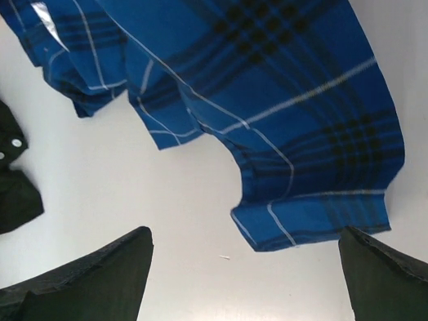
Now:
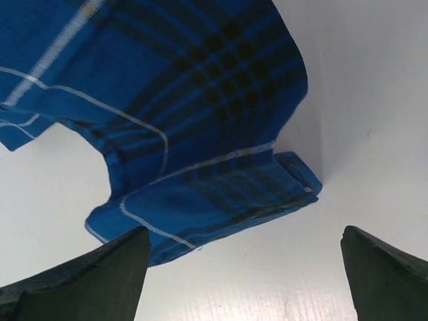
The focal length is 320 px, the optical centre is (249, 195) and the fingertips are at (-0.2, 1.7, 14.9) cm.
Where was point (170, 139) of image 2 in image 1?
[296, 170]
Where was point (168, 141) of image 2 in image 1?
[294, 171]
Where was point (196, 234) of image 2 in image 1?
[303, 235]
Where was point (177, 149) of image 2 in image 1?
[301, 177]
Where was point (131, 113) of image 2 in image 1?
[281, 150]
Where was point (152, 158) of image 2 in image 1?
[280, 179]
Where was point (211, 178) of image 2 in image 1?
[339, 202]
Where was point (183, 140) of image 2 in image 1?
[306, 173]
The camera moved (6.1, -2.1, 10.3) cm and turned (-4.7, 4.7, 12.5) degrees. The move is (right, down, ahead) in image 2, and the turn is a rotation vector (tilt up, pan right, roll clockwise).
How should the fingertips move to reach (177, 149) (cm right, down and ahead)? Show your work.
Match in image 1: (301, 177)
Lens distortion: small
Corrected for the turn = (301, 177) rotated by (4.7, -4.7, -12.5) degrees = (267, 143)
Parallax in x = 267 − 177 = 90 px
Pixels from centre = 267 − 249 = 18 px
Depth = (focal length × move right − pixels from centre × move ahead) ÷ parallax = (320 × 6.1 − 18 × 10.3) ÷ 90 = (1952 − 185.4) ÷ 90 = 1766.6 ÷ 90 = 19.6 cm
Right of the camera = (x − centre x) × depth ÷ focal length = (177 − 249) × 19.6 ÷ 320 = -4.4 cm
Down from the camera = (y − centre y) × depth ÷ focal length = (149 − 195) × 19.6 ÷ 320 = -2.8 cm
From the fingertips = (right, down, depth) − fingertips = (-4.4, -2.8, 19.6) − (-0.2, 1.7, 14.9) = (-4.2, -4.5, 4.7) cm
Between the fingers? no
